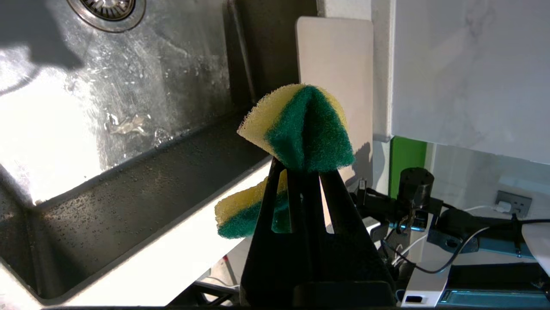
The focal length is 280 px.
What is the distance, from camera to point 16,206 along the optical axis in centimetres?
39.7

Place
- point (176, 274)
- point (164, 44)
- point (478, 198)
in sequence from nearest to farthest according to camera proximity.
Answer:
point (176, 274), point (164, 44), point (478, 198)

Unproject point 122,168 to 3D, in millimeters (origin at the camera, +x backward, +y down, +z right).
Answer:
(-490, 14, -269)

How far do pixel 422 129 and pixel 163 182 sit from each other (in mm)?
541

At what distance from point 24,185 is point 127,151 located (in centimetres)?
14.6

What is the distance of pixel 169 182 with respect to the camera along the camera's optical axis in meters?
0.447

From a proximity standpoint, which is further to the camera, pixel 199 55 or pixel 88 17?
pixel 199 55

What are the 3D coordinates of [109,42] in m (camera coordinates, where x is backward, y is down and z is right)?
(-0.441, -0.186, -0.263)

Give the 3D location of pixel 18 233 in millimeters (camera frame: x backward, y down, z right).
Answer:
(-359, 94, -331)

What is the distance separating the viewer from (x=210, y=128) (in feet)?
1.935

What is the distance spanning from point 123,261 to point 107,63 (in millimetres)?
312

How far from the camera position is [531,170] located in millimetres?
880

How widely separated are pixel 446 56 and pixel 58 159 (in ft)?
2.253

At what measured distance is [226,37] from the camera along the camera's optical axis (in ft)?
1.923

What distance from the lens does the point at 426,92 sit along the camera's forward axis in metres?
0.575

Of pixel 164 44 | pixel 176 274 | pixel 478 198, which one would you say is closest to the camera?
pixel 176 274

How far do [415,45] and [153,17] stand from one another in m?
0.492

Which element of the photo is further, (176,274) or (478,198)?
(478,198)

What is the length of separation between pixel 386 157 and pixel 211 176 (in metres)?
0.542

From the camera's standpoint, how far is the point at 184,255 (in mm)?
378

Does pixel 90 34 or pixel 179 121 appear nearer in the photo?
pixel 90 34

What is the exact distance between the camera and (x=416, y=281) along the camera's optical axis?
58.1 centimetres

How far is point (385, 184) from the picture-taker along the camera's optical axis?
84.2 centimetres
